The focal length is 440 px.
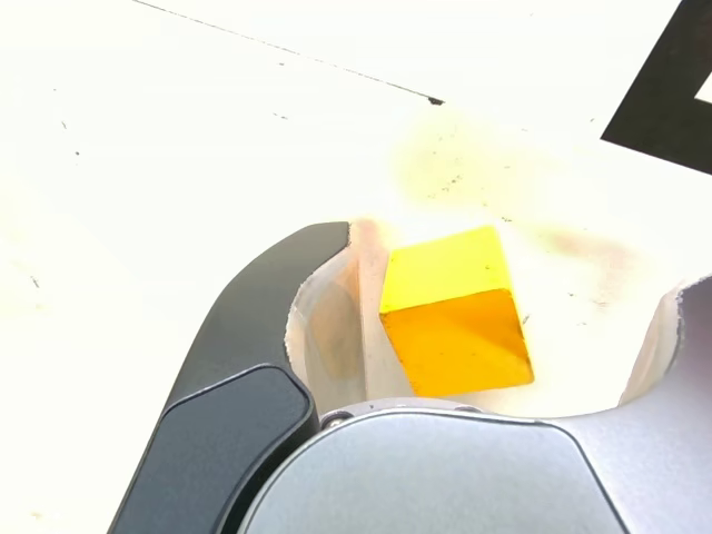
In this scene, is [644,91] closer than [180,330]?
Yes

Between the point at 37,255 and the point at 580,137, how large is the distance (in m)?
0.233

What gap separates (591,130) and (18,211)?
0.758 ft

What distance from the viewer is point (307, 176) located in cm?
15.9

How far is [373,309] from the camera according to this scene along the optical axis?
184 mm

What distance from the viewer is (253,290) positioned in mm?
91

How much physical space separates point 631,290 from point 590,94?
2.98 inches

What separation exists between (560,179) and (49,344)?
262 millimetres

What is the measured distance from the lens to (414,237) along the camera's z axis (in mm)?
164

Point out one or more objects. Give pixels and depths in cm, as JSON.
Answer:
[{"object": "yellow cube", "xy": [456, 313], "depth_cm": 13.4}]

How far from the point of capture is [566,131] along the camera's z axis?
136mm

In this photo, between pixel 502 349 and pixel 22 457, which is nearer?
pixel 502 349

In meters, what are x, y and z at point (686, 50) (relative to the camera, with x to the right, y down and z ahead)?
(0.093, -0.061, 0.121)

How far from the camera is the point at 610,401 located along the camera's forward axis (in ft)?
0.621

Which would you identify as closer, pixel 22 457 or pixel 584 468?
pixel 584 468

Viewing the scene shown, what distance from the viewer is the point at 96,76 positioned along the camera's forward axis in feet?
0.503

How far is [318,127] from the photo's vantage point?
14.9cm

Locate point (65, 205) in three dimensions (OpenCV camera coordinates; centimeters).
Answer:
(-12.4, -2.7, 18.5)
